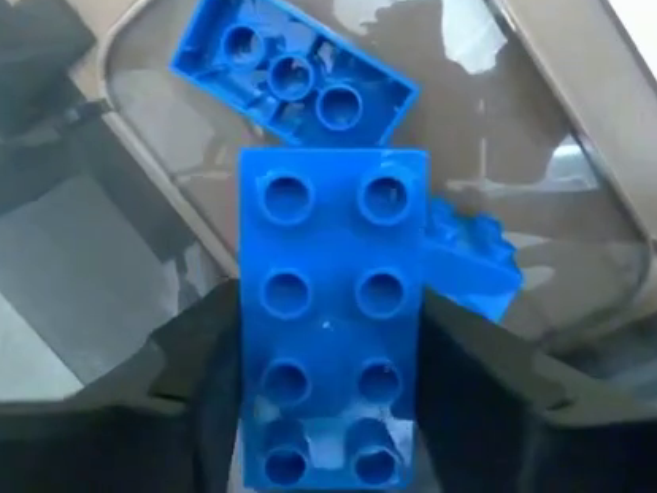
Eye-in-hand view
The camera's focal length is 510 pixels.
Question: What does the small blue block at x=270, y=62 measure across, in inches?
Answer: 1.3

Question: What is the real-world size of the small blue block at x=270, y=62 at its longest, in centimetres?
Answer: 6.6

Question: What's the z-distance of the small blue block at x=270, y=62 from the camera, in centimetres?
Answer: 14.7

